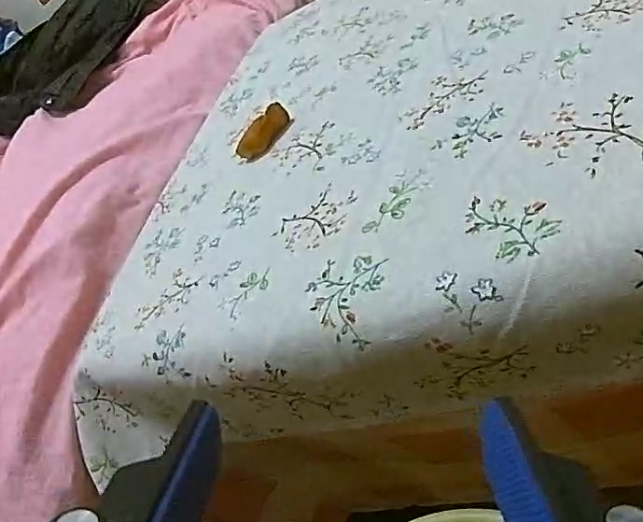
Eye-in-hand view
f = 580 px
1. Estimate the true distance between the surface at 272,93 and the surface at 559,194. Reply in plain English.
distance from the surface at 272,93 to the surface at 559,194 is roughly 14.0 inches
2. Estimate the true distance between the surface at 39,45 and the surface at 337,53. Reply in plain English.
distance from the surface at 39,45 to the surface at 337,53 is roughly 44.7 inches
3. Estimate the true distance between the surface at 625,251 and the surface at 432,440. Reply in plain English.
distance from the surface at 625,251 to the surface at 432,440 is roughly 7.6 inches
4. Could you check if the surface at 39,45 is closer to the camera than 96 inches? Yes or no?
Yes.
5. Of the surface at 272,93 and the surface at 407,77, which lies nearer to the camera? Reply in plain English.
From the camera's viewpoint, the closer of the surface at 272,93 and the surface at 407,77 is the surface at 407,77.
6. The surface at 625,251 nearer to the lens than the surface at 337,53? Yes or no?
Yes.
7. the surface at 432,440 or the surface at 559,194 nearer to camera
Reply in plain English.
In the depth comparison of the surface at 432,440 and the surface at 559,194, the closer one is the surface at 559,194.
